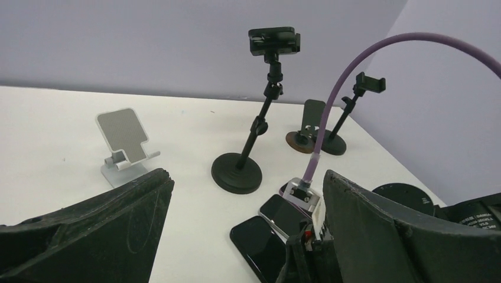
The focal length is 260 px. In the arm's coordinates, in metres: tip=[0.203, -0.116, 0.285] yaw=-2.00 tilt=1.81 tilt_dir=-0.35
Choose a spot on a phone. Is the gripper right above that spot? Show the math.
Phone: pixel (260, 244)
Going straight down, the gripper lands: below the image
Offset right in the image ≈ 0.098 m
Offset up in the image ≈ 0.135 m
Image right, in the arm's axes = (cos(yaw), sin(yaw)) = (cos(-2.00), sin(-2.00)) = (-0.416, -0.909)
Image up, in the arm's axes = (-sin(yaw), cos(yaw)) = (0.909, -0.416)
Move = offset right × image right + offset up × image up = 0.098 × (-0.416, -0.909) + 0.135 × (0.909, -0.416) = (0.082, -0.145) m
Goal = tip + move = (0.203, -0.116) + (0.082, -0.145) = (0.285, -0.261) m
Length of the move = √(0.082² + (-0.145)²) = 0.167 m
Lined up (within 0.02 m)? 0.167 ≥ 0.02, so no
